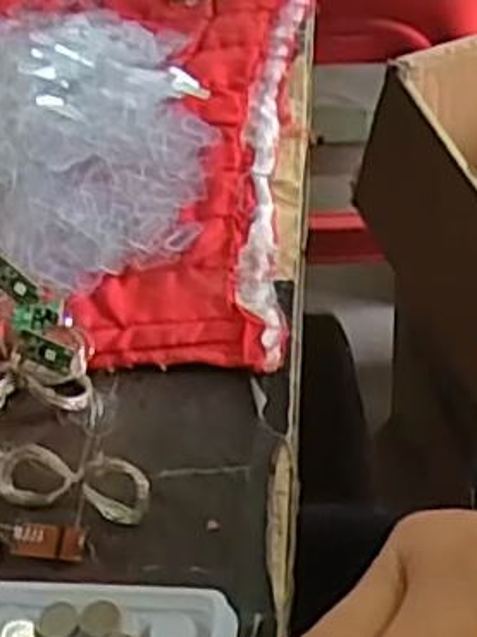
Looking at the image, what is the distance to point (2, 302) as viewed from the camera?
37.7cm

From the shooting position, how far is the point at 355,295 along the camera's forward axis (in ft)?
4.43

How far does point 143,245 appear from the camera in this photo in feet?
1.33

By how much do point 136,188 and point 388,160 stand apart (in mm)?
456

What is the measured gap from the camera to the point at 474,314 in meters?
0.92

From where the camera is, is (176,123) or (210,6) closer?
(176,123)

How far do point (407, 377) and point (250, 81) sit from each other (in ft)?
1.91

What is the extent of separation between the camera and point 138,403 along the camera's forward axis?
0.36m

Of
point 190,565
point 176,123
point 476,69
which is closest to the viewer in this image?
point 190,565

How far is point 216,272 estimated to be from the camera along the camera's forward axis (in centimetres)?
39.2

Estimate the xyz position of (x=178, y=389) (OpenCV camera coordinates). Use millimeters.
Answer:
(-22, 26, 364)

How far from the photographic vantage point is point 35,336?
1.154 ft

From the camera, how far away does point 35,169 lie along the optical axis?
42.0 cm

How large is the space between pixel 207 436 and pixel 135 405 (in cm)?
3.1

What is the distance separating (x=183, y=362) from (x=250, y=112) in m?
0.14

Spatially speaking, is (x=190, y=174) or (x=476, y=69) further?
(x=476, y=69)

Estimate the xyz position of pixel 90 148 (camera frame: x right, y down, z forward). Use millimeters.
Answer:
(-60, -69, 429)

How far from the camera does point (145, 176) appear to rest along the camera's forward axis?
0.43 m

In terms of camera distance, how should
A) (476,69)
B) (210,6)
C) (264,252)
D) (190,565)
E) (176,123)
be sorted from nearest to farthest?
(190,565), (264,252), (176,123), (210,6), (476,69)

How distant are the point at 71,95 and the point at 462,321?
0.58 meters

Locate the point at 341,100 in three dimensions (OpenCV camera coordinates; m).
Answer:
(0.166, -0.342, 1.590)

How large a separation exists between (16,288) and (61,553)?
0.346ft

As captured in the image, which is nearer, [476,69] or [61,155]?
[61,155]
